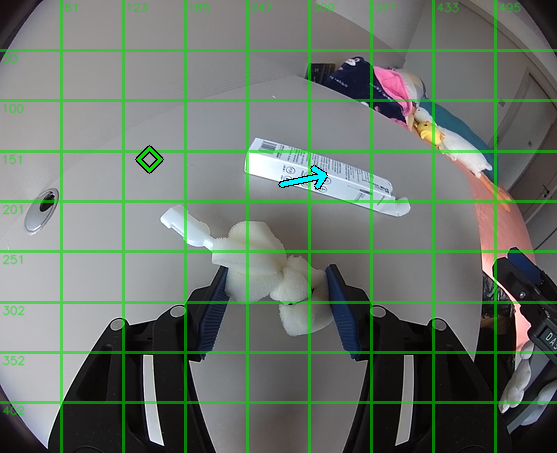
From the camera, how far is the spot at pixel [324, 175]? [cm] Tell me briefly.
About 18.4 centimetres.
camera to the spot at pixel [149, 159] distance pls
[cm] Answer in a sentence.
Its depth is about 19.3 centimetres.
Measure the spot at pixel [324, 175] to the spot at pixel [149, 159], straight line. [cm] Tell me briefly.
Just about 18.1 centimetres.
